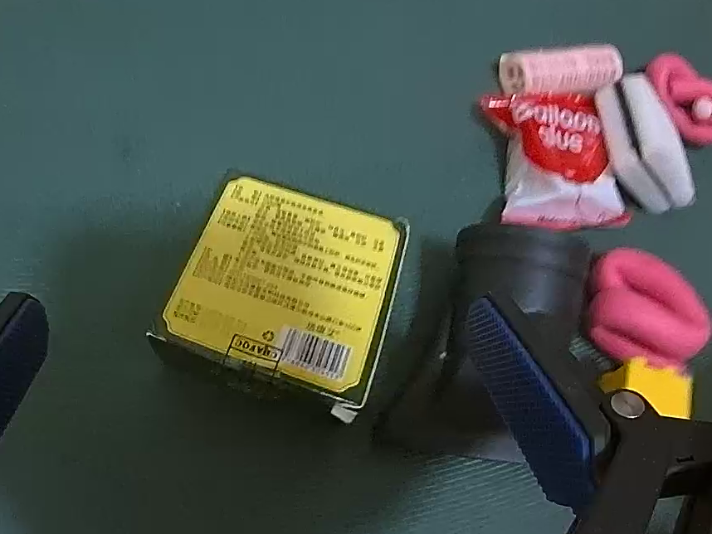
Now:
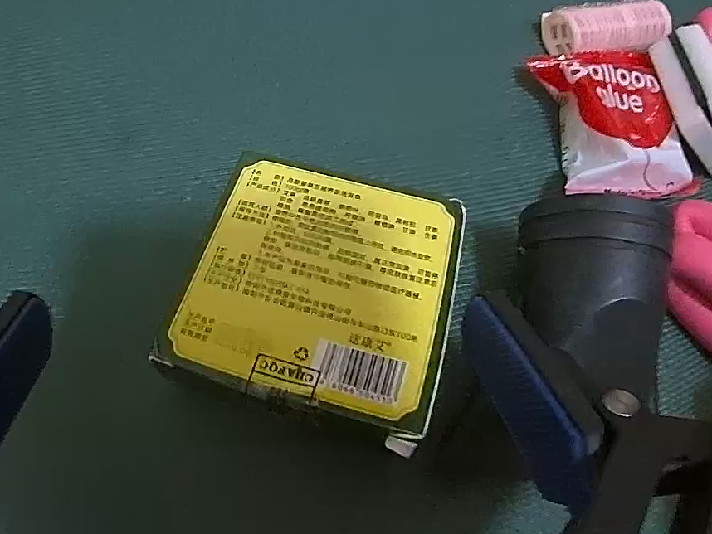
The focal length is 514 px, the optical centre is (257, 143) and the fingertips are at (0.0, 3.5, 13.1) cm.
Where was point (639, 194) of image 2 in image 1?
[570, 222]
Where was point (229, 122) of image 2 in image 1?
[216, 139]
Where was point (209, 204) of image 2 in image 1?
[197, 211]
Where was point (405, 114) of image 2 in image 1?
[368, 140]
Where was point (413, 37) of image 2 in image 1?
[382, 72]
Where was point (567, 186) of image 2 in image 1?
[504, 212]
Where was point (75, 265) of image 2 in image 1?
[75, 261]
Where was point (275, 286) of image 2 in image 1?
[250, 281]
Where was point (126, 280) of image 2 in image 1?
[123, 271]
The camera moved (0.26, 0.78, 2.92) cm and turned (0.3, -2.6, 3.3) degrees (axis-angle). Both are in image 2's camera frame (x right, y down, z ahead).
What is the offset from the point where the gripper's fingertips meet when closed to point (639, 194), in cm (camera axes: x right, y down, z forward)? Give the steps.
Same point in image 1: (570, 222)
Lens distortion: too large to triangulate
Depth by eye ≈ 14.5 cm
Right of the camera ≈ 13.6 cm
Down from the camera ≈ 1.8 cm
Offset = (right, down, depth) - fingertips = (13.6, 1.8, 14.5) - (0.0, 3.5, 13.1) = (13.6, -1.7, 1.4) cm
Between the fingers? no
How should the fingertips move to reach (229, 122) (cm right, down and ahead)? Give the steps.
Same point in image 1: (216, 139)
Lens distortion: small
With the camera's turn undone = (216, 139) rotated by (-0.3, 2.6, -3.3) degrees = (239, 143)
Disparity in y = 143 - 122 = 21 px
Pixels from centre = 143 - 143 = 0 px
Depth = (focal length × move down - pixels from centre × move ahead) / disparity = (514 × 0.78 - 0 × 2.92) / 21 = (400.92 - 0) / 21 = 400.92 / 21 = 19.1 cm
Right of the camera = (x - centre x) × depth / focal length = (229 - 257) × 19.1 / 514 = -1.0 cm
Down from the camera = (y - centre y) × depth / focal length = (122 - 143) × 19.1 / 514 = -0.8 cm
Offset = (right, down, depth) - fingertips = (-1.0, -0.8, 19.1) - (0.0, 3.5, 13.1) = (-1.0, -4.3, 6.0) cm
Between the fingers? no
